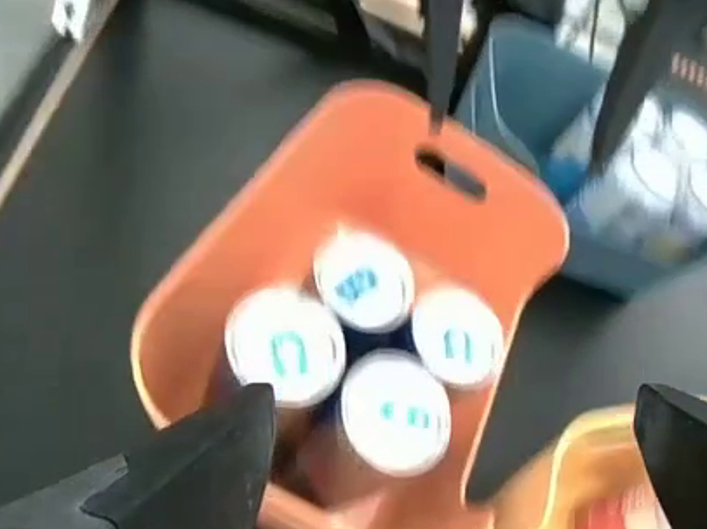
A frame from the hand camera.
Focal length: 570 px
[request] For this frame, decide whether the end effector is aligned with the silver-topped soda can near (380,446) to within 1 in.
[reply] nope
[request] Is the white can near (361,267) leftward or rightward of the gripper?
[reply] left
[request] How far in front of the tool tip does the white can near (361,267) sit along the tool axis, ignoring sideways offset?
[reply] roughly 6.9 in
